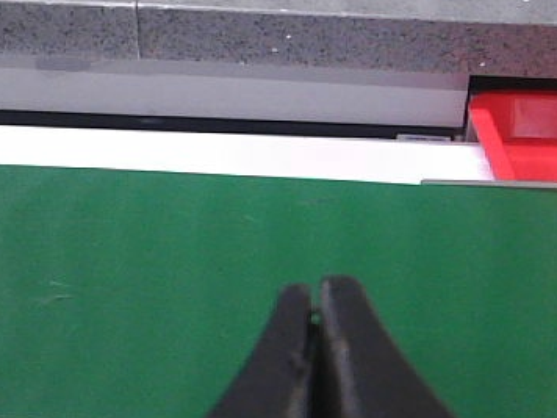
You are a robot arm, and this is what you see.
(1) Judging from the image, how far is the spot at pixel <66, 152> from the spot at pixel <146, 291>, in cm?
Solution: Close to 26.0 cm.
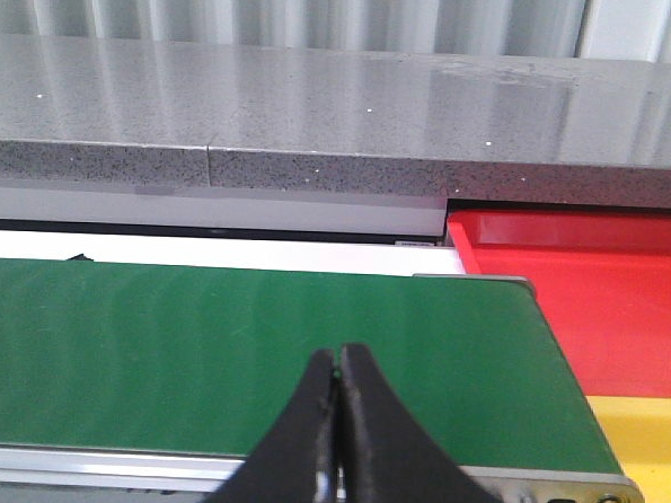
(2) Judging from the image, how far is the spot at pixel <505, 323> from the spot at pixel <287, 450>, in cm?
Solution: Close to 26.6 cm.
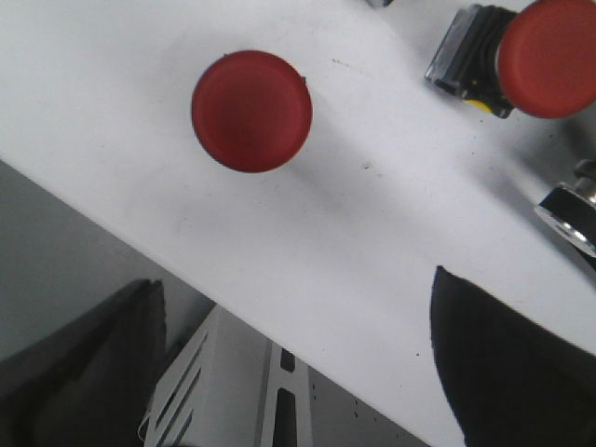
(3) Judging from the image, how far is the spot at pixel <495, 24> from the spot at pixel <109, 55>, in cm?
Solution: Close to 16.2 cm.
